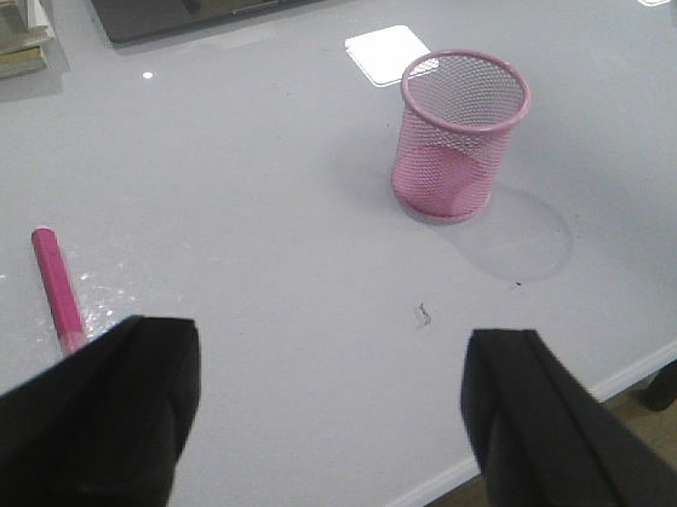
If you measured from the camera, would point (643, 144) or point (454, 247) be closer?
point (454, 247)
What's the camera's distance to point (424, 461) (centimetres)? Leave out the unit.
35.8
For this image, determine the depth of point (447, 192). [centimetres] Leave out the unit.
43.9
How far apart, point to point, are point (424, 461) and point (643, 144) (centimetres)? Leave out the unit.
35.4
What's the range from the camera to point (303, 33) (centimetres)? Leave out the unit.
60.2
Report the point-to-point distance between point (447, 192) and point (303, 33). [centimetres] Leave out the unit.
27.1
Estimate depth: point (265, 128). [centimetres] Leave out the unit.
51.8
